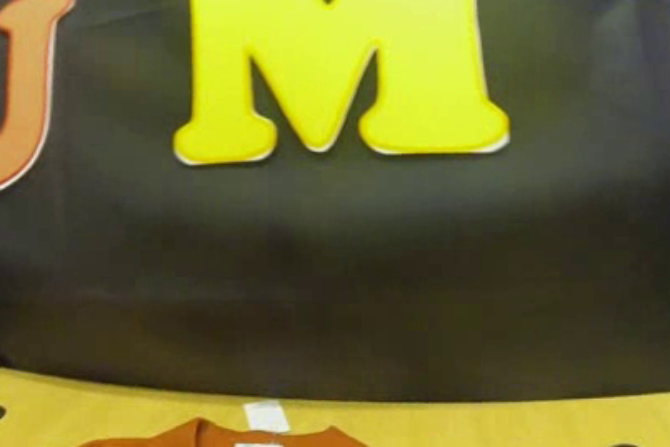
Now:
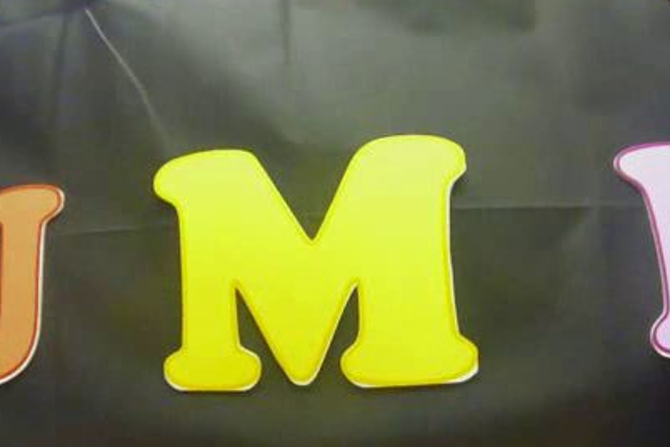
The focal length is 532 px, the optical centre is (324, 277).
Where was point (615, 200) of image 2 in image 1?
out of view
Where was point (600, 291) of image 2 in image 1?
[638, 76]
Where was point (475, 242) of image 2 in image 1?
[503, 14]
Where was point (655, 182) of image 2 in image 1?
out of view
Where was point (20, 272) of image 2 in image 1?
[29, 71]
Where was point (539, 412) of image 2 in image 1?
[575, 201]
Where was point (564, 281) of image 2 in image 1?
[599, 63]
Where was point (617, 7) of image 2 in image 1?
out of view
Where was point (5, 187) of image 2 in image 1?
out of view
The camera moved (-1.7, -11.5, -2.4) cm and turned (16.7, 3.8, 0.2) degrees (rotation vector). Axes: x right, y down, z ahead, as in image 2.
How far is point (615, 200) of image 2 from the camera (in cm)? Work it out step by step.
Same point in image 1: out of view, so can't triangulate
Estimated depth ≈ 57.3 cm
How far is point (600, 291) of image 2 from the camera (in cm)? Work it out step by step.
Same point in image 1: (638, 76)
Lens distortion: too large to triangulate
Estimated depth ≈ 56.6 cm
